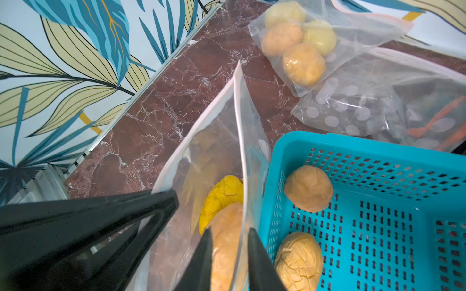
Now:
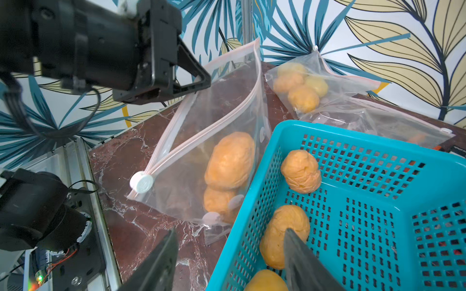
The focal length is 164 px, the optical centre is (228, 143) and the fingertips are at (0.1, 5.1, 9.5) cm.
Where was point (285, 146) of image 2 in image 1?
[288, 161]
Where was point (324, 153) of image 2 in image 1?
[337, 164]
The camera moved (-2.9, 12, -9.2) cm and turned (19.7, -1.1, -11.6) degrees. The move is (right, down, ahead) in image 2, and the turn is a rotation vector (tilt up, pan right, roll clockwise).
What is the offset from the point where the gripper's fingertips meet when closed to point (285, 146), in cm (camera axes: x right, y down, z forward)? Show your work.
Same point in image 1: (288, 161)
Lens distortion: small
Without the rotation = (288, 161) rotated by (-19.7, 1.1, 11.6) degrees = (287, 237)
Parallax in y = 237 − 146 = 91 px
Pixels from centre = 237 − 143 = 94 px
Depth = (focal length × move down − pixels from centre × move ahead) ÷ parallax = (164 × 12 − 94 × (-9.2)) ÷ 91 = (1968 − (-864.8)) ÷ 91 = 2832.8 ÷ 91 = 31.1 cm
Right of the camera = (x − centre x) × depth ÷ focal length = (285 − 228) × 31.1 ÷ 164 = 10.8 cm
Down from the camera = (y − centre y) × depth ÷ focal length = (146 − 143) × 31.1 ÷ 164 = 0.6 cm
Offset = (right, down, depth) − fingertips = (10.8, 0.6, 31.1) − (0.1, 5.1, 9.5) = (10.7, -4.5, 21.6) cm
Is that point where the fingertips would close? no
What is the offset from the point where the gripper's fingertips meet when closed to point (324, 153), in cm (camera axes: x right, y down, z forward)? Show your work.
Same point in image 1: (337, 164)
Lens distortion: small
Without the rotation = (337, 164) rotated by (-19.7, 1.1, 11.6) degrees = (344, 254)
Parallax in y = 254 − 153 = 101 px
Pixels from centre = 254 − 143 = 111 px
Depth = (focal length × move down − pixels from centre × move ahead) ÷ parallax = (164 × 12 − 111 × (-9.2)) ÷ 101 = (1968 − (-1021.2)) ÷ 101 = 2989.2 ÷ 101 = 29.6 cm
Right of the camera ≈ 17.3 cm
Down from the camera ≈ 1.6 cm
Offset = (right, down, depth) − fingertips = (17.3, 1.6, 29.6) − (0.1, 5.1, 9.5) = (17.2, -3.5, 20.1) cm
Is that point where the fingertips would close? no
